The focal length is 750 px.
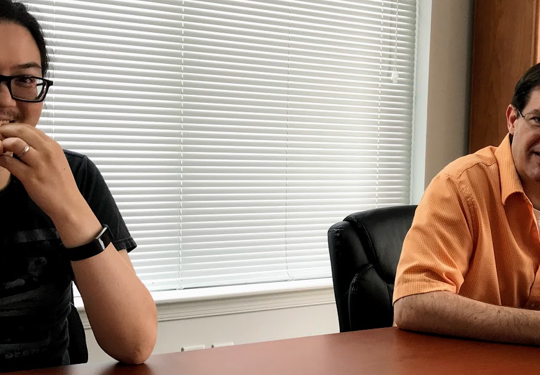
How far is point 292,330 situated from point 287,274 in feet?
0.74

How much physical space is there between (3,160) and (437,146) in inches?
93.1

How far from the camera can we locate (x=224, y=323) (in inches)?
114

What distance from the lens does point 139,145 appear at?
2740 mm

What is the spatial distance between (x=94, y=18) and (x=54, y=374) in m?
1.64

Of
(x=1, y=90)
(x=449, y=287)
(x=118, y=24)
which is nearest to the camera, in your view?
(x=1, y=90)

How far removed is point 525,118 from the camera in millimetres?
2069

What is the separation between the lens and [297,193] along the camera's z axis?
3122mm

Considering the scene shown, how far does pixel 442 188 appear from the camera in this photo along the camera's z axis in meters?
1.96

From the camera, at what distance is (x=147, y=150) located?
276 cm

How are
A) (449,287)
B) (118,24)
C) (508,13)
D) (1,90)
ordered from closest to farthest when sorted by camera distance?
(1,90) < (449,287) < (118,24) < (508,13)

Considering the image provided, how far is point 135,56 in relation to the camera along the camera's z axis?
2708 millimetres

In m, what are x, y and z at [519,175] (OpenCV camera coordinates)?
(0.68, -0.03, 2.06)

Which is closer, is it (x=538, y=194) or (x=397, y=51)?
(x=538, y=194)

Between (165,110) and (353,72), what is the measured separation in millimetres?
885

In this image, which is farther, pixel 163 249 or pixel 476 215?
pixel 163 249

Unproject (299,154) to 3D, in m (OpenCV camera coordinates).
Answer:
(0.12, -0.13, 3.10)

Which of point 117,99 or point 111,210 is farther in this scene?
point 117,99

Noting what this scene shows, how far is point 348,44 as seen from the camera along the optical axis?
3209mm

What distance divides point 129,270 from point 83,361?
33 centimetres

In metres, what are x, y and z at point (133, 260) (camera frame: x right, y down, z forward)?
(-0.50, 0.27, 2.76)

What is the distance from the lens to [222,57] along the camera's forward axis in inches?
114

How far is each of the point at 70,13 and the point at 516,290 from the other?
1688 millimetres
